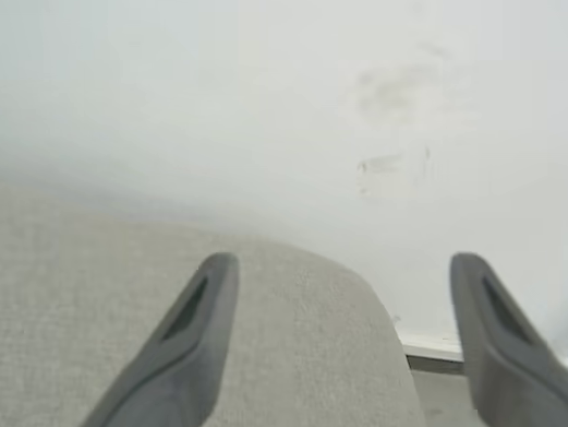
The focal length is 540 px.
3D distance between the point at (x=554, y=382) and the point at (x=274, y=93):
0.496 m
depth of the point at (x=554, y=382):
0.071 m
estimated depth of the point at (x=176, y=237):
0.410 m
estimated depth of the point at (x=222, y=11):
0.490 m
